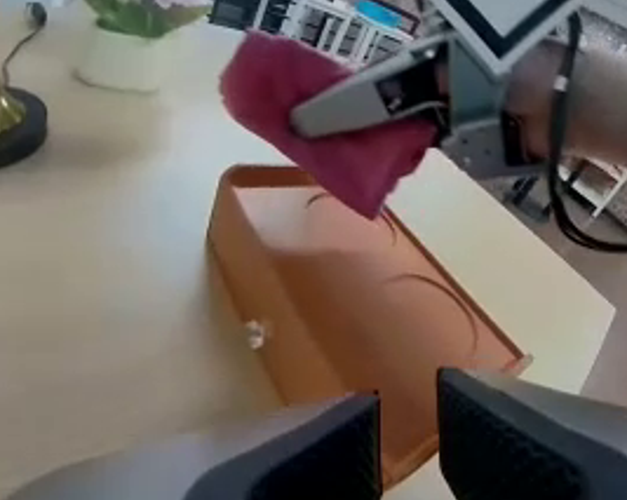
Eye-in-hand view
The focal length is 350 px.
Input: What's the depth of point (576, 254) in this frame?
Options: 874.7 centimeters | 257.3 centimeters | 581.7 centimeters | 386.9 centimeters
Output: 257.3 centimeters
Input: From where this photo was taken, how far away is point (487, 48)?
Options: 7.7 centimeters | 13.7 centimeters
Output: 13.7 centimeters
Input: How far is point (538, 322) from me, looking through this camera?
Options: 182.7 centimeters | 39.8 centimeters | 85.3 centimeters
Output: 39.8 centimeters
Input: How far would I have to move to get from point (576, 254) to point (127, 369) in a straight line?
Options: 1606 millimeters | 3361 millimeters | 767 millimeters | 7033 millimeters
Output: 3361 millimeters
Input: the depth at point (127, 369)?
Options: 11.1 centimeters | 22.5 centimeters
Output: 22.5 centimeters
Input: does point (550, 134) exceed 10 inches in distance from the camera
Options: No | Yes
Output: No
